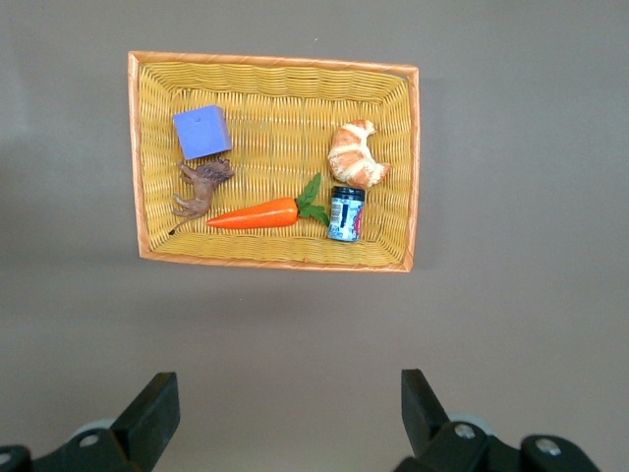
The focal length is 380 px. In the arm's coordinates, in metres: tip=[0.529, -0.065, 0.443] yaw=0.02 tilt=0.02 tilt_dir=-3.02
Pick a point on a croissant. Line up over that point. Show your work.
Croissant: at (355, 167)
Where the gripper would land: (313, 243)
Error right in the image ~ 0.062 m
Error up in the image ~ 0.113 m
Image right, in the arm's axes = (cos(yaw), sin(yaw)) = (cos(0.02), sin(0.02)) = (1.000, 0.020)
Image up, in the arm's axes = (-sin(yaw), cos(yaw)) = (-0.020, 1.000)
Move = error right * image right + error up * image up = 0.062 * (1.000, 0.020) + 0.113 * (-0.020, 1.000) = (0.060, 0.114) m
Goal = tip + move = (0.529, -0.065) + (0.060, 0.114) = (0.589, 0.049) m
Length of the move = sqrt(0.060**2 + 0.114**2) = 0.129 m
Lined up before the move (within 0.02 m)? 0.129 >= 0.02, so no
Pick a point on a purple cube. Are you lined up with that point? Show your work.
Purple cube: at (201, 127)
Where the gripper would land: (313, 243)
Error right in the image ~ -0.151 m
Error up in the image ~ 0.170 m
Image right, in the arm's axes = (cos(yaw), sin(yaw)) = (cos(0.02), sin(0.02)) = (1.000, 0.020)
Image up, in the arm's axes = (-sin(yaw), cos(yaw)) = (-0.020, 1.000)
Move = error right * image right + error up * image up = -0.151 * (1.000, 0.020) + 0.170 * (-0.020, 1.000) = (-0.154, 0.167) m
Goal = tip + move = (0.529, -0.065) + (-0.154, 0.167) = (0.375, 0.102) m
Length of the move = sqrt((-0.154)**2 + 0.167**2) = 0.227 m
Lined up (within 0.02 m)? 0.227 >= 0.02, so no
